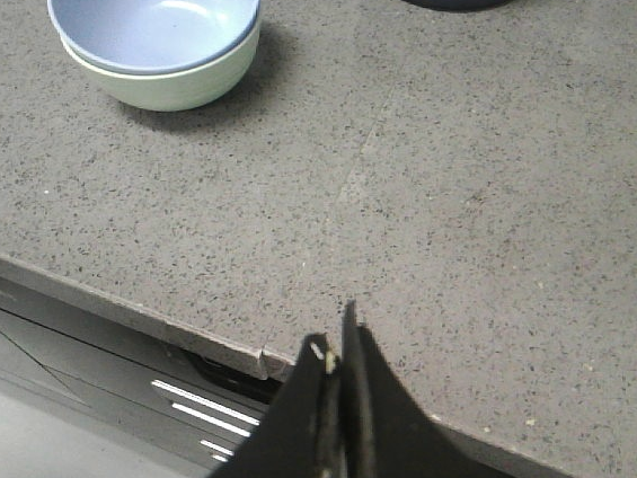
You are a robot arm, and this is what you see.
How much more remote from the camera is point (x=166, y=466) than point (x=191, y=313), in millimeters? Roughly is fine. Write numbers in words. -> Seven hundred thirty-four millimetres.
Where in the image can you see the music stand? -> Not in view.
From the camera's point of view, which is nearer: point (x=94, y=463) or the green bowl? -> The green bowl.
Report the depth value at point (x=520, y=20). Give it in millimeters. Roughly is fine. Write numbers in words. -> Four hundred thirty-five millimetres.
